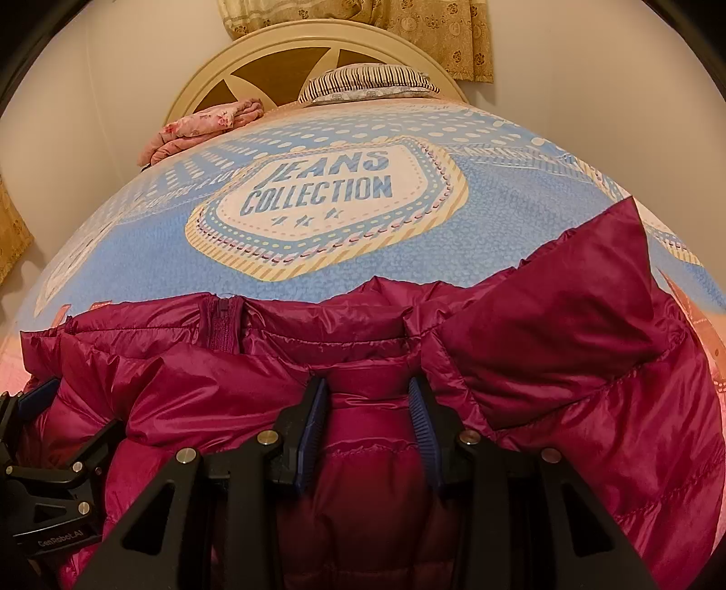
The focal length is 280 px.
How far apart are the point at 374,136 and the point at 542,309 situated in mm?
468

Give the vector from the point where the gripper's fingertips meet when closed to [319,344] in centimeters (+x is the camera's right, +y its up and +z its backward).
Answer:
(-2.3, 2.2, -0.2)

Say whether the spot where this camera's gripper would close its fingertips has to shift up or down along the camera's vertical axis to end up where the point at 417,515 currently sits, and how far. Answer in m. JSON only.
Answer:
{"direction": "down", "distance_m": 0.032}

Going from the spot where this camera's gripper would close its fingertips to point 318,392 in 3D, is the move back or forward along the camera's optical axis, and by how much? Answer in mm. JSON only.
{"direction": "back", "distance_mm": 26}

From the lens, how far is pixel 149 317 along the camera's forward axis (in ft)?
0.445

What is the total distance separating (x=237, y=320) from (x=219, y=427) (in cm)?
5.7

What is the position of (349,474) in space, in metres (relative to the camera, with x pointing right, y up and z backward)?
(-0.006, -0.059, -0.089)

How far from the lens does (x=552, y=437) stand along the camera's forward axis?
78mm

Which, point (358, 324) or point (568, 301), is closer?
point (568, 301)

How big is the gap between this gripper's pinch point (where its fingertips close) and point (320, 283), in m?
0.084

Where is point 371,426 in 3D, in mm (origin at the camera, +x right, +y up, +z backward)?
(2, -46, -108)

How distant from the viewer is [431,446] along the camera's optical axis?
0.248 feet

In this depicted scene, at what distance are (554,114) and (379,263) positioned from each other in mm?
1840

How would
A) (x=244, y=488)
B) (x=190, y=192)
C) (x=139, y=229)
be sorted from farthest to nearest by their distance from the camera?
(x=190, y=192)
(x=139, y=229)
(x=244, y=488)

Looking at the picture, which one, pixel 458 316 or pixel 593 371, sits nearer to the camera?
pixel 593 371

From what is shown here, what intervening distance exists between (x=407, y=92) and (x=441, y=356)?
47.62 inches

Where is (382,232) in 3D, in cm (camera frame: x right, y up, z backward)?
(1.3, 6.5, -21.3)

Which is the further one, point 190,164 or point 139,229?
point 190,164

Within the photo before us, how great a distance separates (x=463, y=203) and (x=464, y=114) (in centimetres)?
58.2

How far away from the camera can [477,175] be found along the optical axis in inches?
10.73

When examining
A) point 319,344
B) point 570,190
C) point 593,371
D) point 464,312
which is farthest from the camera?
point 570,190

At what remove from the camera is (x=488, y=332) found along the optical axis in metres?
0.096

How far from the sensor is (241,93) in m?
1.038

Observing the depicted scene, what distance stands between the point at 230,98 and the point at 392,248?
160.9 cm

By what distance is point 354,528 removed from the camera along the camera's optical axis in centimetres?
7.4

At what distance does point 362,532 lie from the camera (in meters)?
0.073

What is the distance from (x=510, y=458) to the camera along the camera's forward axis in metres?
0.065
